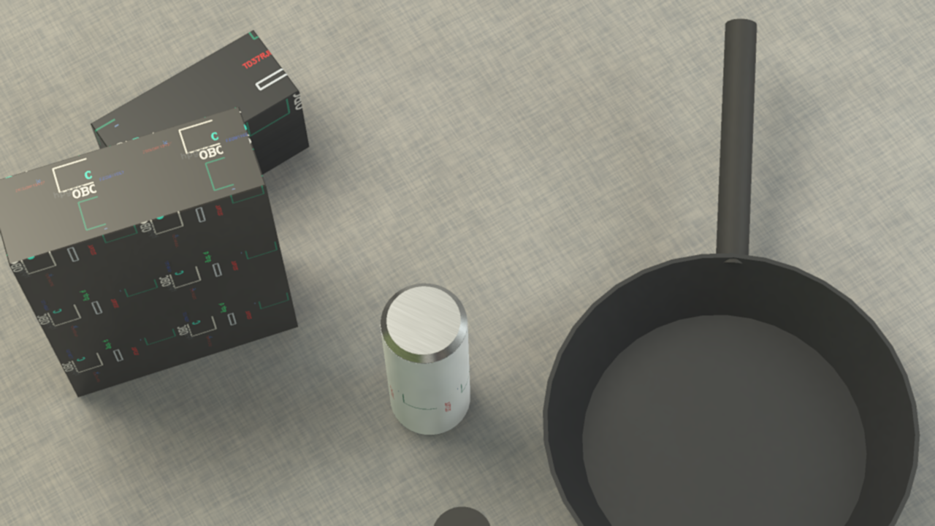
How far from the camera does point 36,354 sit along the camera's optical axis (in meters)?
1.368

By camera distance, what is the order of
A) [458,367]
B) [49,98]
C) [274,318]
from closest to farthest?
[458,367], [274,318], [49,98]

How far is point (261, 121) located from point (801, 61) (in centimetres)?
39.3

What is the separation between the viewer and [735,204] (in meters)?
1.352

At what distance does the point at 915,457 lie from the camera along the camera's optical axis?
128.1 cm

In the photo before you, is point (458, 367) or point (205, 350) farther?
point (205, 350)

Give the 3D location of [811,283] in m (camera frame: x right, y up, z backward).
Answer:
(0.227, -0.014, -1.337)

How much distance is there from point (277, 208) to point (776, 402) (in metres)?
0.368

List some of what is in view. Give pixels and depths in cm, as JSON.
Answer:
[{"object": "can", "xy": [426, 358], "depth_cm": 122.1}]

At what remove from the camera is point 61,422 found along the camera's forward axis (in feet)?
4.421

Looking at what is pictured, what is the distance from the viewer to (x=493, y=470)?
1.329 m

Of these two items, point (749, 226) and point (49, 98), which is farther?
point (49, 98)

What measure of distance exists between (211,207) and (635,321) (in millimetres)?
320

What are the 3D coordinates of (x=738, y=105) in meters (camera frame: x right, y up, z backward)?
(0.183, 0.106, -1.369)

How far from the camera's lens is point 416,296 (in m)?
1.236

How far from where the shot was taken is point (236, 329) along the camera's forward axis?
52.88 inches

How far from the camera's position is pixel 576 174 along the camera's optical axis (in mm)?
1421

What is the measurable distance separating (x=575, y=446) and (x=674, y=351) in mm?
98
